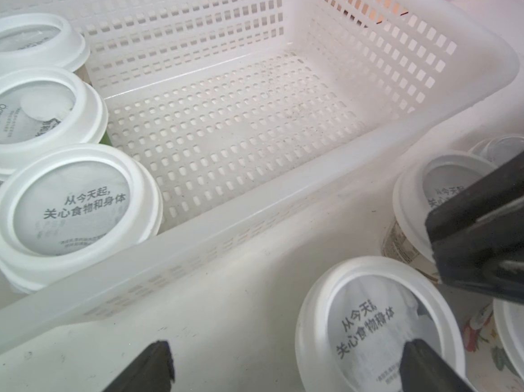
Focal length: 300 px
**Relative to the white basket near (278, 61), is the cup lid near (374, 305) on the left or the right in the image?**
right

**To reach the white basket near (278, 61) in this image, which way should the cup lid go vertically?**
up

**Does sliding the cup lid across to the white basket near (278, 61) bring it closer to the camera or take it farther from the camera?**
farther

